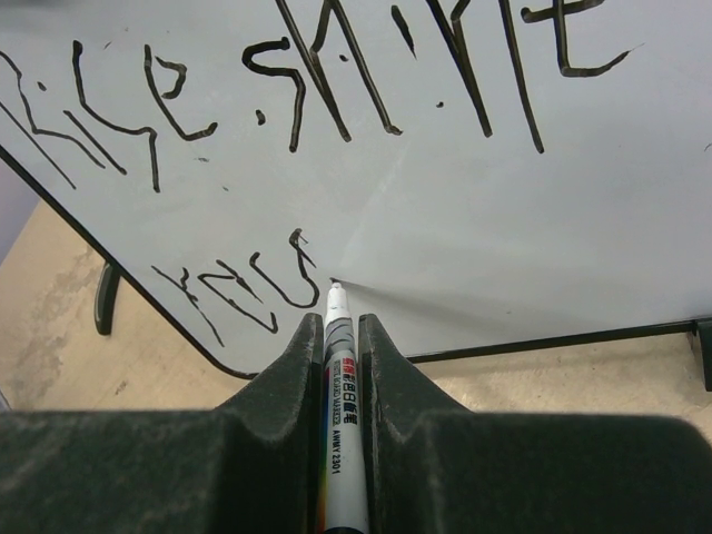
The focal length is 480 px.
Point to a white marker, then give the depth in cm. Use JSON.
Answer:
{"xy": [340, 378], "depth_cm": 11.3}

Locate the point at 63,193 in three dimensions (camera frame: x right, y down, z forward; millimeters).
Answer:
(-120, -30, 195)

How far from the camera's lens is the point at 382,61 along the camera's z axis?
0.137 metres

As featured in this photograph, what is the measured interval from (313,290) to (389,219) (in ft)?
0.178

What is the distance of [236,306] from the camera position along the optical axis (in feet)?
0.746

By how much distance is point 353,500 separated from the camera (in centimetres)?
7.9

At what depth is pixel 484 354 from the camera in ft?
0.705

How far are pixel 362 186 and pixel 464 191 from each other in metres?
0.035

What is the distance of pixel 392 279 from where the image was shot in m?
0.197

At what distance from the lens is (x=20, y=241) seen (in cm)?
56.6

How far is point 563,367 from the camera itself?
0.215 m

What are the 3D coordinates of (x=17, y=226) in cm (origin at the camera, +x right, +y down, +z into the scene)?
(-43.8, -5.3, 61.1)

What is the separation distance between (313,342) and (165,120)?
0.310ft

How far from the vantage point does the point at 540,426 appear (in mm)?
34

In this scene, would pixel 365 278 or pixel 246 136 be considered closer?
pixel 246 136

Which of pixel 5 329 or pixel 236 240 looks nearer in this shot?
pixel 236 240

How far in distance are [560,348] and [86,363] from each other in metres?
0.376

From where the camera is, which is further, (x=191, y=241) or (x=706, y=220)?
(x=191, y=241)
